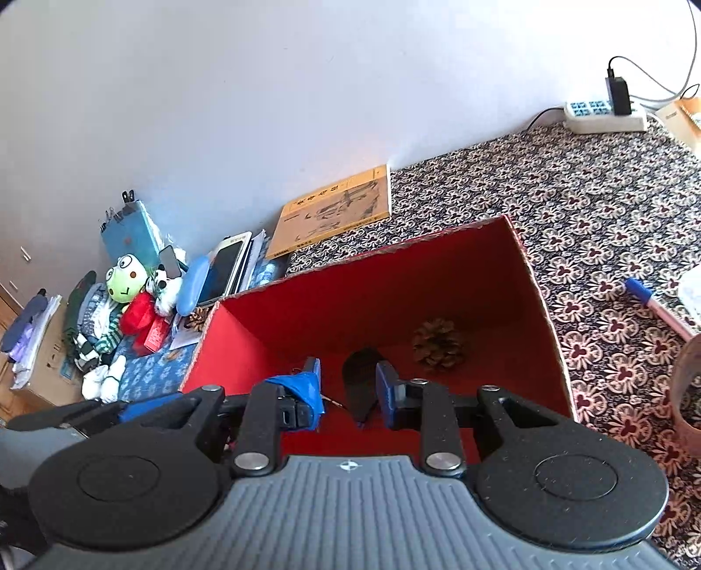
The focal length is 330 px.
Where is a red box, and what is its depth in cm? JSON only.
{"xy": [149, 341], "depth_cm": 61.9}
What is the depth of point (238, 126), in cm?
58.8
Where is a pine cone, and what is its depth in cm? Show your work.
Pixel: (437, 339)
Endpoints: (434, 318), (440, 370)
Span in the image = √((440 − 434)² + (370 − 318)²) = 52 px
Physical span ≈ 4.7 cm
Distance from the camera = focal length × physical span ÷ span in the image = 330 × 4.7 ÷ 52 = 29.8 cm
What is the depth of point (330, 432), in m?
0.296
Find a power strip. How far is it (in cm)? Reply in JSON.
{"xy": [585, 117], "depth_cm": 39.9}
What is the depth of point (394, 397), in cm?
9.4
